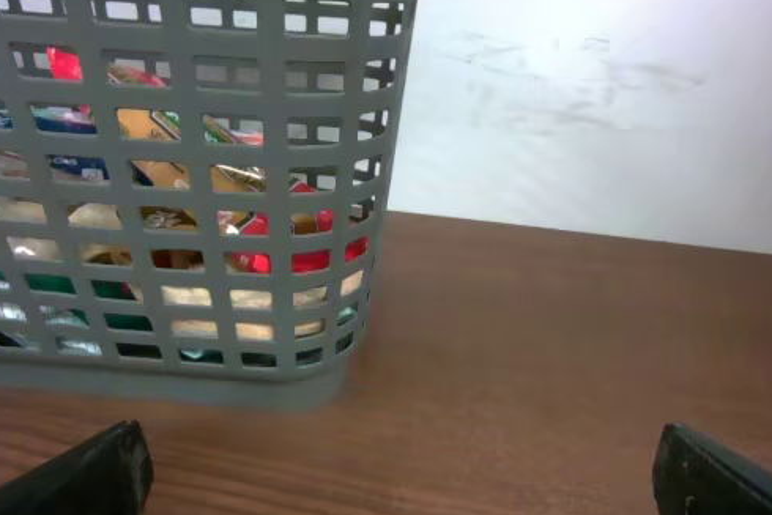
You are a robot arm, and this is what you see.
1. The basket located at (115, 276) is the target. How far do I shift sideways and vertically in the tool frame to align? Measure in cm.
left 14.9; down 4.5
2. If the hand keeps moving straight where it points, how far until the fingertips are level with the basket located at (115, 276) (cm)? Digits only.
16.2
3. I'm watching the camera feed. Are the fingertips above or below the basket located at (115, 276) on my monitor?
below
